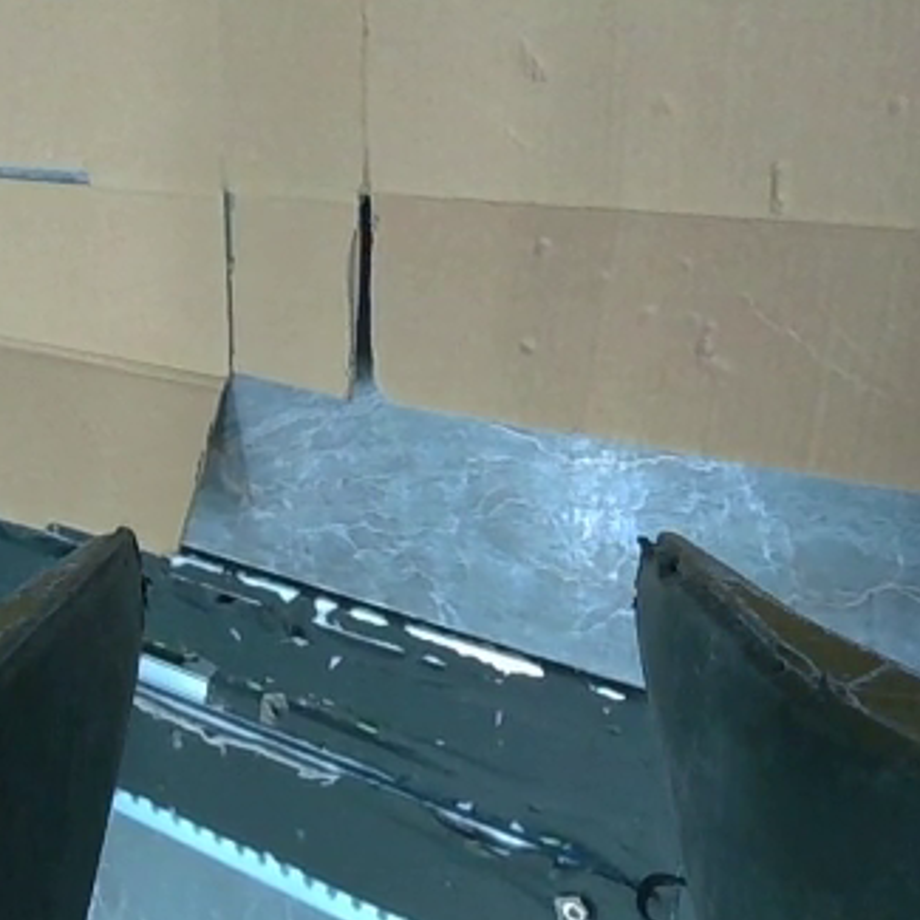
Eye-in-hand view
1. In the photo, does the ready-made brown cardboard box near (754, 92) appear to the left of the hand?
No
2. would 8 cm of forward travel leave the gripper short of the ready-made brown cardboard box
Yes
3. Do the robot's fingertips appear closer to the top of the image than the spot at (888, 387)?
No
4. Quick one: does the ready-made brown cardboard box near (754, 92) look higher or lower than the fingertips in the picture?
Higher
